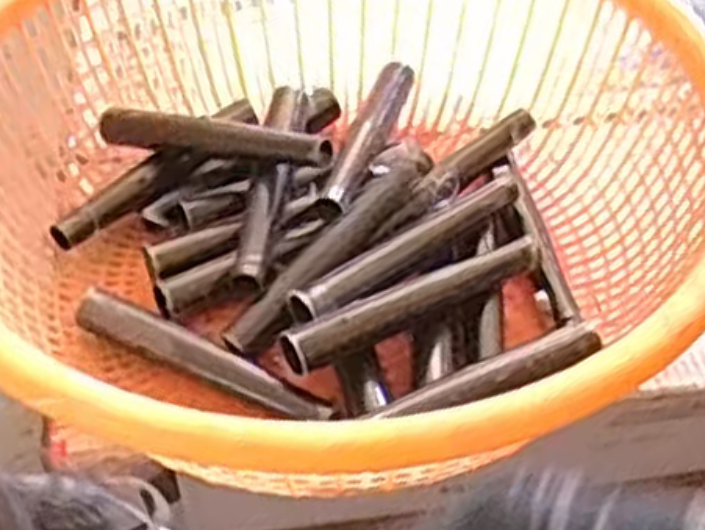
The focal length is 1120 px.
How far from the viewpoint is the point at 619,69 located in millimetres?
639

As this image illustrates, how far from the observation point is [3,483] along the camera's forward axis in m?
0.261

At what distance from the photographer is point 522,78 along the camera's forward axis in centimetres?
68.3

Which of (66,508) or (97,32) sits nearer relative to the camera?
(66,508)

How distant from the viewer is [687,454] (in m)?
0.592

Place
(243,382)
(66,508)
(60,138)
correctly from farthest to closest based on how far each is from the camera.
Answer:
(60,138) → (243,382) → (66,508)

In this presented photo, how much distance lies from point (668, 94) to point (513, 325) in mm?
154

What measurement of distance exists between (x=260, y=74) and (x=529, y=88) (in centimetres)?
17.1

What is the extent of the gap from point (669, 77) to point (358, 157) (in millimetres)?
178

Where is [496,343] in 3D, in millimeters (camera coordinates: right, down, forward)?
(74, 40, 577)

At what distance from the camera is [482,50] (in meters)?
0.692

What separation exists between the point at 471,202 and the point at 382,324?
0.328 feet

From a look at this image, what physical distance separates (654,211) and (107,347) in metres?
0.299

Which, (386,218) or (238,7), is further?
(238,7)

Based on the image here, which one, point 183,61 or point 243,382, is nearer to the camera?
point 243,382

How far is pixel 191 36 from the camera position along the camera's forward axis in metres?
0.693

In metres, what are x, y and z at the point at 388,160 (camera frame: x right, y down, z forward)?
(0.019, -0.056, 0.603)

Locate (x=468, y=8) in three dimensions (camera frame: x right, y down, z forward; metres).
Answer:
(0.071, -0.158, 0.686)

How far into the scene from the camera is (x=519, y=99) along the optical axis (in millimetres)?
690

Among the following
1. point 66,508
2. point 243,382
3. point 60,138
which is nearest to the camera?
point 66,508

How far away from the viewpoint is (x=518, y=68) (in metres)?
0.684

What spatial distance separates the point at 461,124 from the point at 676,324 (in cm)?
30.2

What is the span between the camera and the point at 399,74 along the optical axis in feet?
2.306
